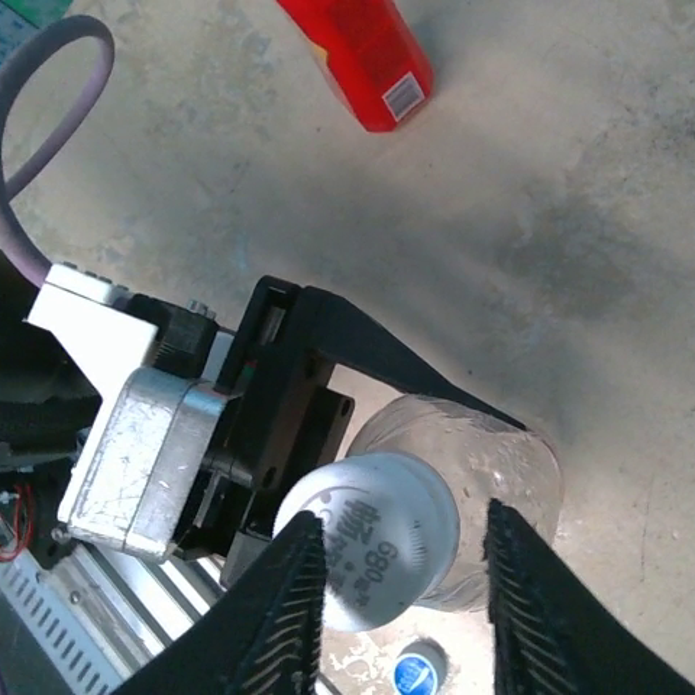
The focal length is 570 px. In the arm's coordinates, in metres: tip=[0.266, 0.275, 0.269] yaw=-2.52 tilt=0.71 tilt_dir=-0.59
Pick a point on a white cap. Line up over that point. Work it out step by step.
White cap: at (384, 506)
Spot straight below the gripper: (410, 534)
Offset right in the image ≈ -0.004 m
Offset up in the image ≈ 0.005 m
Image right, in the arm's axes = (cos(yaw), sin(yaw)) = (cos(-2.52), sin(-2.52)) = (-0.813, -0.582)
Image up, in the arm's axes = (-sin(yaw), cos(yaw)) = (0.582, -0.813)
Move = offset right × image right + offset up × image up = -0.004 × (-0.813, -0.582) + 0.005 × (0.582, -0.813) = (0.006, -0.002) m
Goal = tip + move = (0.266, 0.275) + (0.006, -0.002) = (0.272, 0.273) m
Distance to move = √(0.006² + (-0.002)²) = 0.006 m
Lined up to begin with (within 0.02 m)? 0.006 < 0.02, so yes
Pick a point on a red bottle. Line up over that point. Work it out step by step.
Red bottle: at (368, 51)
Spot straight below the gripper: (410, 534)
Offset right in the image ≈ -0.074 m
Offset up in the image ≈ 0.240 m
Image right, in the arm's axes = (cos(yaw), sin(yaw)) = (cos(-2.52), sin(-2.52)) = (-0.813, -0.582)
Image up, in the arm's axes = (-sin(yaw), cos(yaw)) = (0.582, -0.813)
Move = offset right × image right + offset up × image up = -0.074 × (-0.813, -0.582) + 0.240 × (0.582, -0.813) = (0.200, -0.152) m
Goal = tip + move = (0.266, 0.275) + (0.200, -0.152) = (0.466, 0.123) m
Distance to move = √(0.200² + (-0.152)²) = 0.251 m
Lined up to begin with (within 0.02 m)? 0.251 ≥ 0.02, so no
